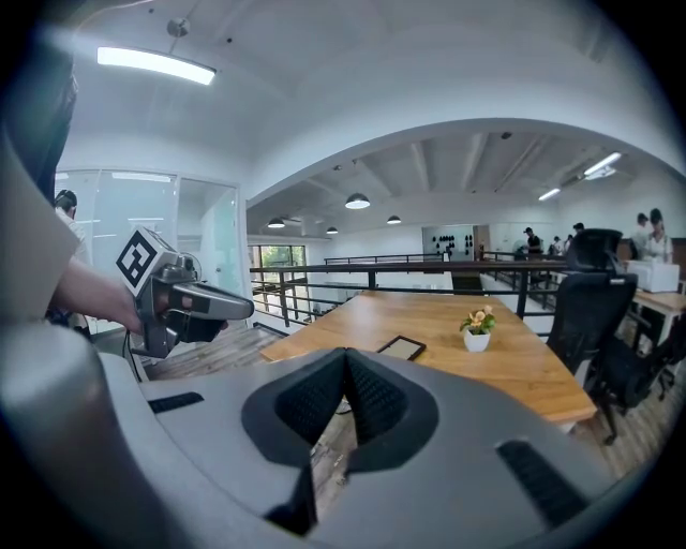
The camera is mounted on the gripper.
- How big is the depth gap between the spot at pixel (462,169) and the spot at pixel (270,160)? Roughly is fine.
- 1.5 metres
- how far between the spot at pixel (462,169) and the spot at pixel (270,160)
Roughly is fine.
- 4.8 metres
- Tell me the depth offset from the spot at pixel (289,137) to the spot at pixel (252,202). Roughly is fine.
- 0.6 metres
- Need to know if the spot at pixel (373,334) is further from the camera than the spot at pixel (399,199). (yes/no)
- no
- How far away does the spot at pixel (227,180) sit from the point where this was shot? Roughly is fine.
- 2.0 metres
